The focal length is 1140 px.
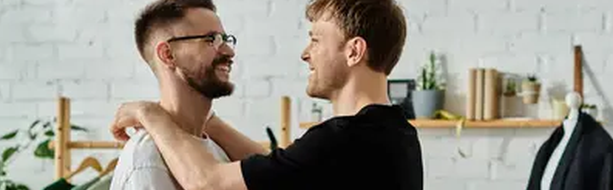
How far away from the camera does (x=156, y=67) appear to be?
8.00 feet

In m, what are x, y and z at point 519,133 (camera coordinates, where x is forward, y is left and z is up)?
(4.11, -0.76, -0.14)

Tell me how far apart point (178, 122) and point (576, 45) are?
2.03m

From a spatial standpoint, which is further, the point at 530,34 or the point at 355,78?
the point at 530,34

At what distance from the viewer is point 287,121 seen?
4057 millimetres

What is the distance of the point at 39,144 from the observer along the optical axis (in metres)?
4.63

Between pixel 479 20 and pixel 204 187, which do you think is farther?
pixel 479 20

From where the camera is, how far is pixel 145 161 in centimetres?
221

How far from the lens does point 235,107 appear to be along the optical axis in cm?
445

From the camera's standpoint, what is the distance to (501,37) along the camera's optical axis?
13.5ft

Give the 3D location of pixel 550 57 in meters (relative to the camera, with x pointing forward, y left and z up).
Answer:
(4.06, -0.86, 0.13)

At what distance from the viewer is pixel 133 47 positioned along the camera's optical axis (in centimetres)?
459

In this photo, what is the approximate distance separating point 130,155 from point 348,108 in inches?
17.3

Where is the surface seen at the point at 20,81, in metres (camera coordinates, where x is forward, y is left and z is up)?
(4.77, 1.20, 0.06)

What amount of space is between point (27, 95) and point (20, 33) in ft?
0.86

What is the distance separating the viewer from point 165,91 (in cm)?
243

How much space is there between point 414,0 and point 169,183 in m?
2.18

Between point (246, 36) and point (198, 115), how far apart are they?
2013 mm

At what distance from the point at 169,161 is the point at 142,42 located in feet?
1.30

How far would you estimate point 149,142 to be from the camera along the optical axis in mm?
2266
